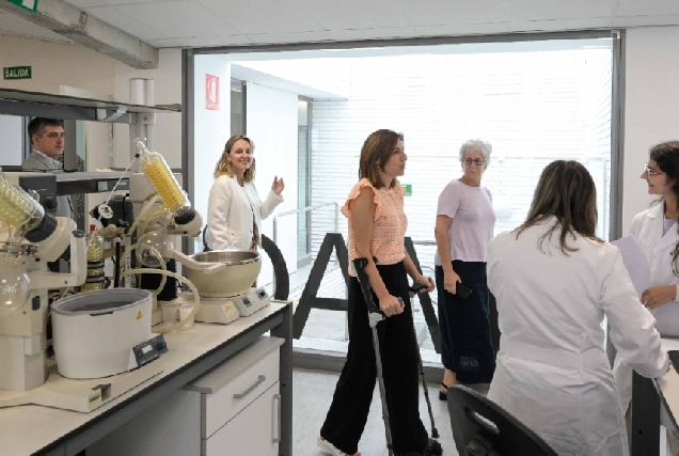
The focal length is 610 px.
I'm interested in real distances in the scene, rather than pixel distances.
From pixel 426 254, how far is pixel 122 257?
9.19ft

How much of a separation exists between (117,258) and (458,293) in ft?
6.04

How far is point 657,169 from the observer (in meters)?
2.35

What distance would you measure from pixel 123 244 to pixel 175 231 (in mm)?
184

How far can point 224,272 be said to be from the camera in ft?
7.67

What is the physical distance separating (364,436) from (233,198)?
60.0 inches

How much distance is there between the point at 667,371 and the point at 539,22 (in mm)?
2280

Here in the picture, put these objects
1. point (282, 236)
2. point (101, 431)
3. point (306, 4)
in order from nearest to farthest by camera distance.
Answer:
point (101, 431) < point (306, 4) < point (282, 236)

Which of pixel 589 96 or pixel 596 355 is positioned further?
pixel 589 96

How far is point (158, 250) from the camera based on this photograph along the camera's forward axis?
7.18 feet

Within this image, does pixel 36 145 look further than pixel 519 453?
Yes

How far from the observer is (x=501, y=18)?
3.36 meters

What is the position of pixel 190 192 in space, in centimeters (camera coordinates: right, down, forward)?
(-109, -26, 444)

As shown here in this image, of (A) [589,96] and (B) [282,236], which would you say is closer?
(A) [589,96]

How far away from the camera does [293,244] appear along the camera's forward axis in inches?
265

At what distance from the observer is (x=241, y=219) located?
3.60 meters

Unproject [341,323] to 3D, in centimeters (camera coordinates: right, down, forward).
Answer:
(1, 77, 493)

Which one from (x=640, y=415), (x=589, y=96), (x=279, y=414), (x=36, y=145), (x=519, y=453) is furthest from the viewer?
(x=589, y=96)

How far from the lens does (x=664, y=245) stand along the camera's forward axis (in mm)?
2314

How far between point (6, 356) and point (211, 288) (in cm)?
85

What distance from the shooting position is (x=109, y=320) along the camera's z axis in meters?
1.65

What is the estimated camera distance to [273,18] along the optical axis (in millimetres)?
3482

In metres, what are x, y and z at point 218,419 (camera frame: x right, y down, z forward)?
(-0.40, 0.63, 2.02)
